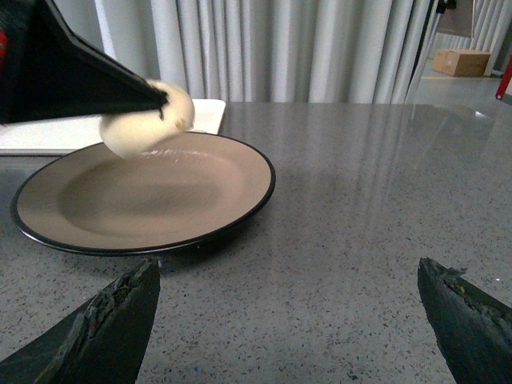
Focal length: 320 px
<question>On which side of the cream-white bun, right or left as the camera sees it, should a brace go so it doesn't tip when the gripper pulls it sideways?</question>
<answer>right</answer>
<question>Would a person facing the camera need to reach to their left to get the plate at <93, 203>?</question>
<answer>no</answer>
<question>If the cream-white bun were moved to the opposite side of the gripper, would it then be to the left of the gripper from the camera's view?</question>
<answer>no</answer>
